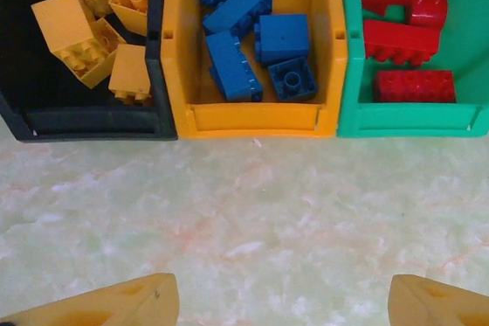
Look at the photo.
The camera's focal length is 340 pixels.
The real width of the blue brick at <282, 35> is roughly 0.043m.
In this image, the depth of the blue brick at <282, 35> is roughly 0.274m.
